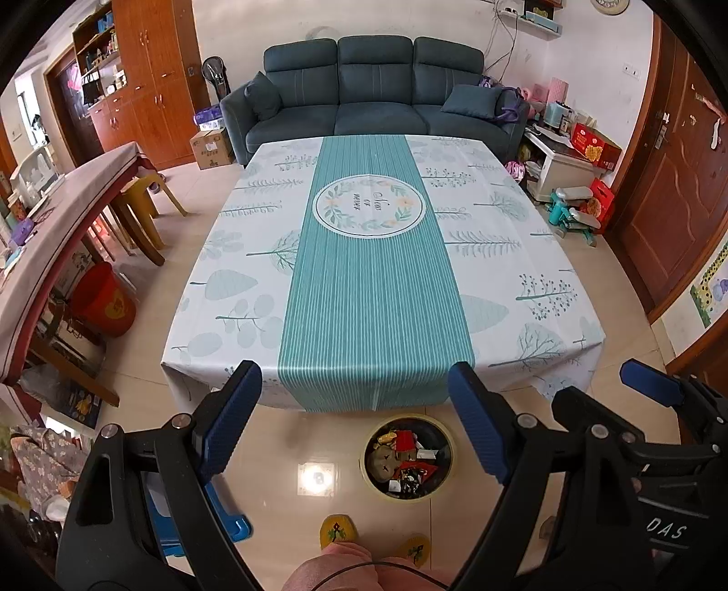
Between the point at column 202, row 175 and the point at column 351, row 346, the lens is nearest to the point at column 351, row 346.
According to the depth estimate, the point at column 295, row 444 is eighty-one centimetres from the camera.
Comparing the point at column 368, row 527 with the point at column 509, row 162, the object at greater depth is the point at column 509, row 162.
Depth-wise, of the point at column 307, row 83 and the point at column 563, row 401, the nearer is the point at column 563, row 401.
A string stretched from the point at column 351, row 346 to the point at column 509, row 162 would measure one hundred eighty-seven centimetres.
